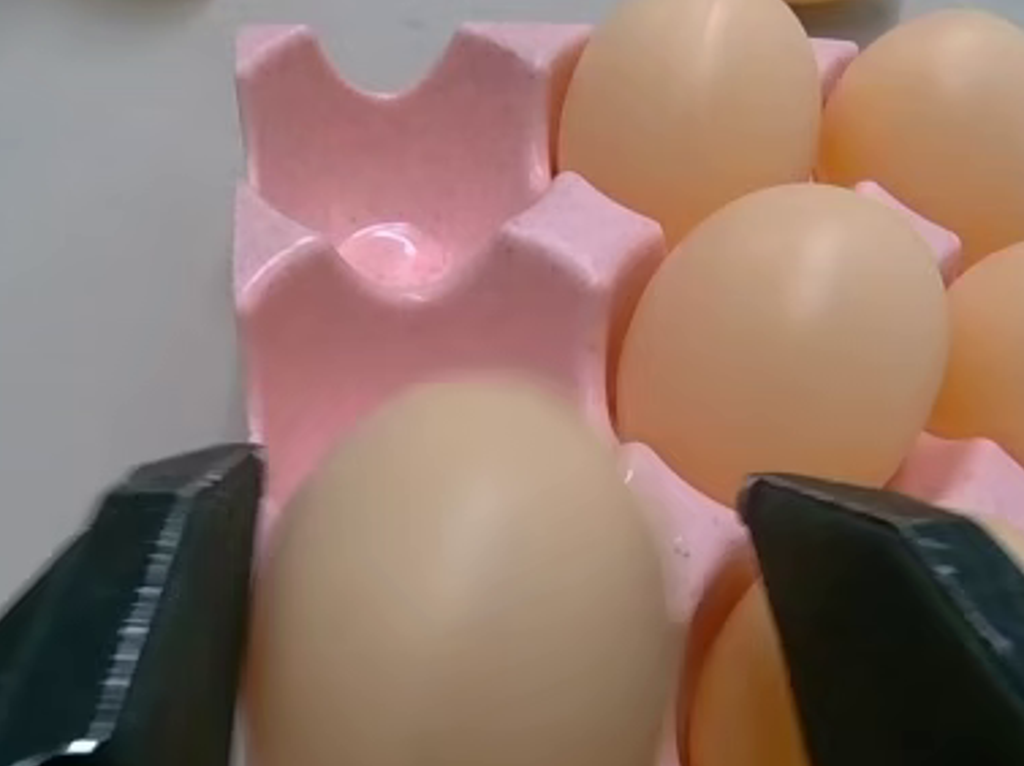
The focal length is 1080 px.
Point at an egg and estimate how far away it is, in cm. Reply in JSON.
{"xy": [471, 650], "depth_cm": 8.1}
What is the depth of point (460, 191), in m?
0.166
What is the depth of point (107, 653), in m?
0.064
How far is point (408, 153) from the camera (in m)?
0.171
